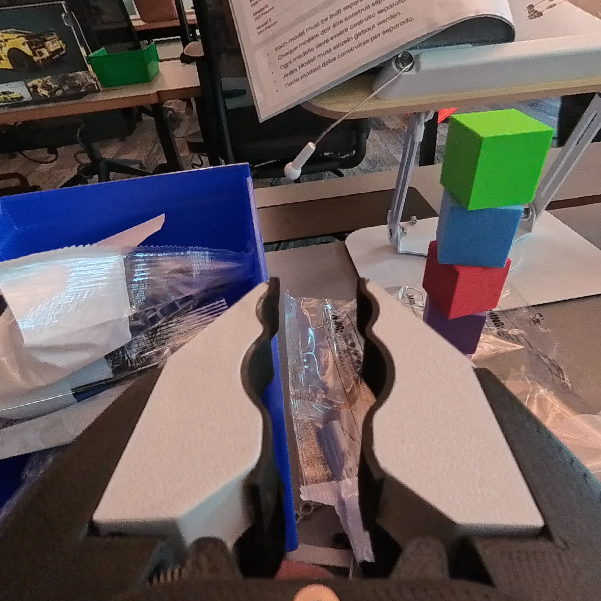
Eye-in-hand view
Where along the depth axis is point (21, 492), counting from the camera?
Answer: 19.9 cm
Give me the range from the camera to point (459, 478).
Answer: 6.6 cm
what's the real distance point (565, 264) to point (459, 478)
Answer: 37.5 cm
Out of point (462, 450) and point (565, 264), which one is the farther away?
Answer: point (565, 264)
What's the z-distance of point (496, 291) from the camera?
Answer: 17.1 cm
In terms of depth, which comes first from the camera: point (341, 498) or point (378, 493)?
Answer: point (378, 493)
